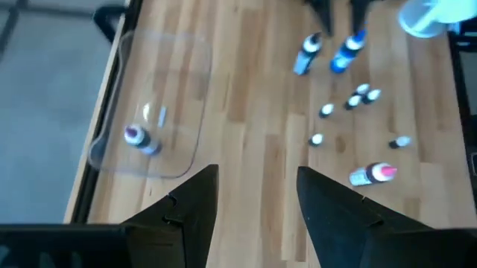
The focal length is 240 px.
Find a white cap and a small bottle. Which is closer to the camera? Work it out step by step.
White cap: at (317, 138), depth ≈ 45.6 cm
Small bottle: at (378, 173), depth ≈ 37.9 cm
Depths: 37.9 < 45.6
Closer: small bottle
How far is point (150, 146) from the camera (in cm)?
45.1
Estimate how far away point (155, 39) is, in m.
0.559
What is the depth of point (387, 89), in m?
0.523
